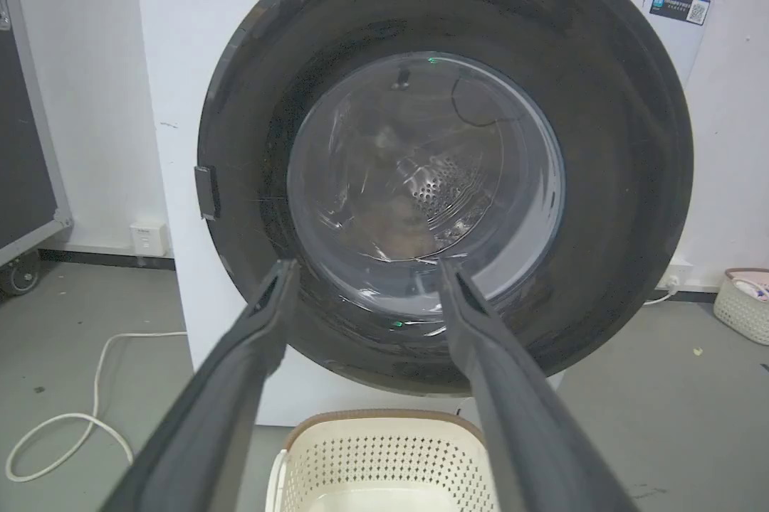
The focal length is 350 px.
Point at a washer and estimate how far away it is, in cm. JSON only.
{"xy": [406, 132], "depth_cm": 43.3}
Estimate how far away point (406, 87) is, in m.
0.395
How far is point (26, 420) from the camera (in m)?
0.614
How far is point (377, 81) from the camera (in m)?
0.390
